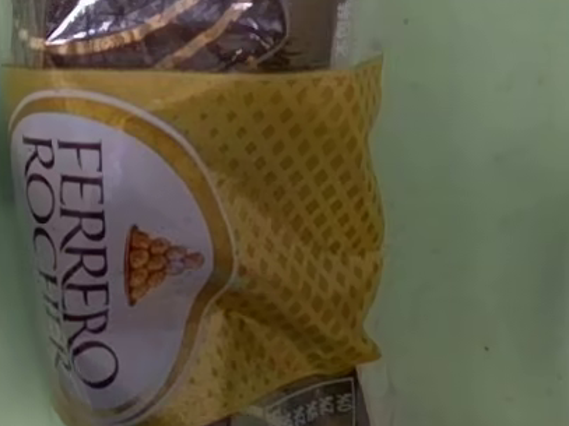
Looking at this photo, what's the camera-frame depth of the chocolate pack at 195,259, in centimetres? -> 9.6 cm
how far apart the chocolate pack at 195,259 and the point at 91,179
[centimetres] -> 1.4 cm
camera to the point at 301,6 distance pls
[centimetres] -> 9.2 cm
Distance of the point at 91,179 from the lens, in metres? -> 0.091 m
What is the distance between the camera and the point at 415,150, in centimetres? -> 13.2 cm
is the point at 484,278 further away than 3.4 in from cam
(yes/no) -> yes
